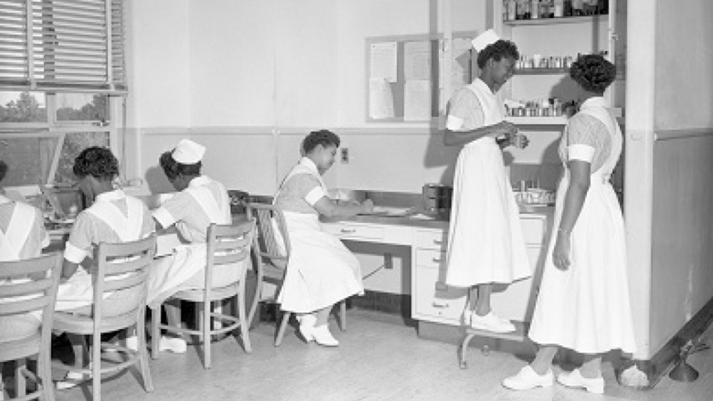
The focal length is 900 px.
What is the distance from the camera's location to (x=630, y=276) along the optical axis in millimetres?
4344

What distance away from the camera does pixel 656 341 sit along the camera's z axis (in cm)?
446

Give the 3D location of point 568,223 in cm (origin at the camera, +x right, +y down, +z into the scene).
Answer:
(94, 10, 397)

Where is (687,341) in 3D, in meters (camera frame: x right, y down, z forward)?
(1.85, 0.79, 5.02)

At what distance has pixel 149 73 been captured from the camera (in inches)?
242

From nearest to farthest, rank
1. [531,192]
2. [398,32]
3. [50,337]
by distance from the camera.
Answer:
[50,337]
[531,192]
[398,32]

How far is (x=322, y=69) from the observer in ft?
20.2

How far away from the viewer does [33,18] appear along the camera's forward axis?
5.34 meters

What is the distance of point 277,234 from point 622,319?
198 cm

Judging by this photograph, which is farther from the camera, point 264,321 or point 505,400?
point 264,321

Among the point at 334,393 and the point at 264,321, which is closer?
the point at 334,393

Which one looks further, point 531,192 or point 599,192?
point 531,192

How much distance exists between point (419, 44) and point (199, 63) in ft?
5.32

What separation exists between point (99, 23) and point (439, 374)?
3.13 meters

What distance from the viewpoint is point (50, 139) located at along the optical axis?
5676mm

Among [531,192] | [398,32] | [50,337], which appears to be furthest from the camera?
[398,32]

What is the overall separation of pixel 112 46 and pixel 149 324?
1863 millimetres

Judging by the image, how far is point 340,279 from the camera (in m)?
5.05

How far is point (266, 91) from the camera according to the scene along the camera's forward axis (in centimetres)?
614

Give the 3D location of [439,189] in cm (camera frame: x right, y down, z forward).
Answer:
(49, -7, 537)

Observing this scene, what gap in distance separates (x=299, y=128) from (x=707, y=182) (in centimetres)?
266

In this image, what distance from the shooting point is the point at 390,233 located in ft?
17.4

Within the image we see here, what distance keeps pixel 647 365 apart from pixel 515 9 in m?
2.11
